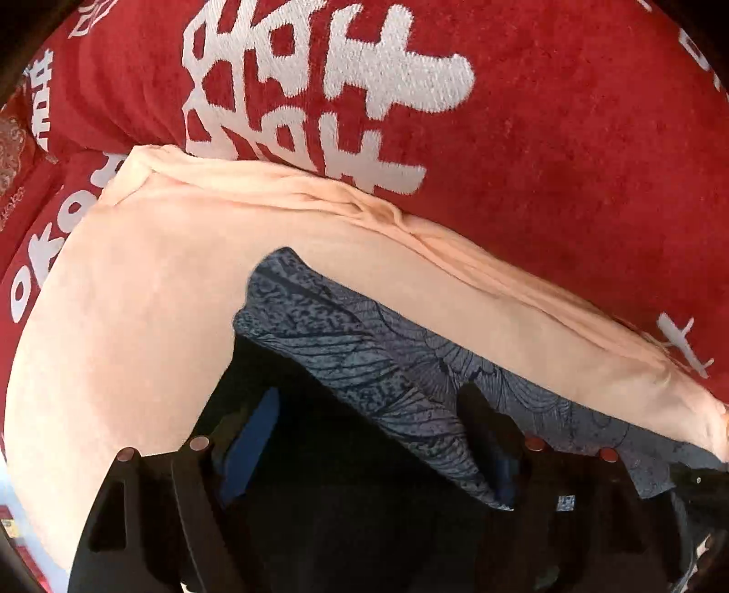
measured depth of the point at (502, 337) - 20 cm.
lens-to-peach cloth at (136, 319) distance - 16 cm.
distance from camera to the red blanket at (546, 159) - 11 cm.
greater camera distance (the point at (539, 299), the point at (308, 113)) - The point at (539, 299).
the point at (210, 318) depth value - 17 cm.
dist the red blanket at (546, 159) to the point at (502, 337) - 13 cm.
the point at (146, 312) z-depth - 16 cm.
